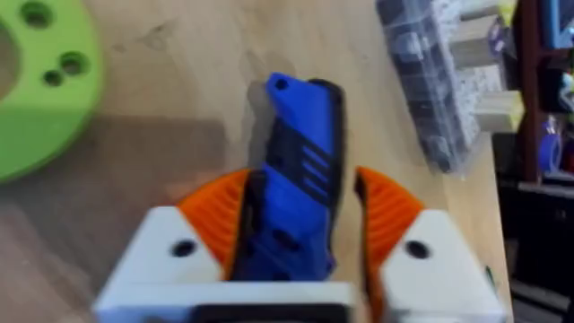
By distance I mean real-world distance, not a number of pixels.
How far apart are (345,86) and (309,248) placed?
0.137 meters

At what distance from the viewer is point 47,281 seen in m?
0.158

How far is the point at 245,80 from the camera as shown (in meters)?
0.209

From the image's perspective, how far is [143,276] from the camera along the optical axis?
0.124 meters

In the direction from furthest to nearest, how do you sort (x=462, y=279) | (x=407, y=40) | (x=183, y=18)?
(x=407, y=40) → (x=183, y=18) → (x=462, y=279)

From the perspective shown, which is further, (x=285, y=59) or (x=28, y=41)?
(x=285, y=59)

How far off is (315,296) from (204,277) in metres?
0.044

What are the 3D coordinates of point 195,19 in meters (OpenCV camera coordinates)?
(-0.053, -0.077, 0.184)

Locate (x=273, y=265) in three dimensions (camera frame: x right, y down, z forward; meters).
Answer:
(-0.010, 0.065, 0.198)

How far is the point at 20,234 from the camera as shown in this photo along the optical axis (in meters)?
0.149

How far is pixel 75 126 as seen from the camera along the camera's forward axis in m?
0.136

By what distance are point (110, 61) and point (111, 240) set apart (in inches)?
3.63

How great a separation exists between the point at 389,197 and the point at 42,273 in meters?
0.173

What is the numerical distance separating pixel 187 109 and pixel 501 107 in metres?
0.311

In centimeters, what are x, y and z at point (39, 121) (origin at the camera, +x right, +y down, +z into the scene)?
(-9.8, -1.4, 12.8)

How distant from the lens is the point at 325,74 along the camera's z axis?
252mm

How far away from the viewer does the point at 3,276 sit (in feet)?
0.484

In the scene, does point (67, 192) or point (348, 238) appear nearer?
point (67, 192)

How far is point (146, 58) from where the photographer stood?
17.1cm

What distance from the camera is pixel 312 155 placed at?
19.5cm

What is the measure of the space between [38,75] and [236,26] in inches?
4.30

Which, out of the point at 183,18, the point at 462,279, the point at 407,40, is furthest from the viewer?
the point at 407,40

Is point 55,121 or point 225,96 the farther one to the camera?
point 225,96
